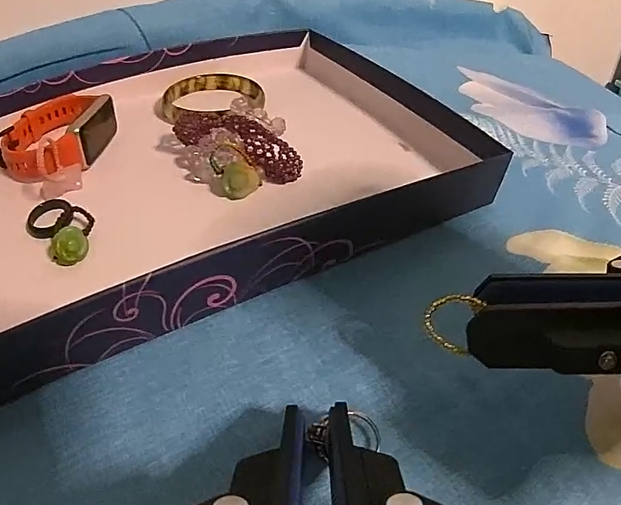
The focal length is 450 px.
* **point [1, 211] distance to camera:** 179mm.
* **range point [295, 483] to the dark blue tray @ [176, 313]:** 75mm.
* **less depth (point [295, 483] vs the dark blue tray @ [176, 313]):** Point [295, 483].
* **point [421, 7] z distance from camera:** 427mm.
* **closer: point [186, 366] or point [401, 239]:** Point [186, 366].
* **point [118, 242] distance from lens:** 173mm.
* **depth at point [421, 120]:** 246mm.
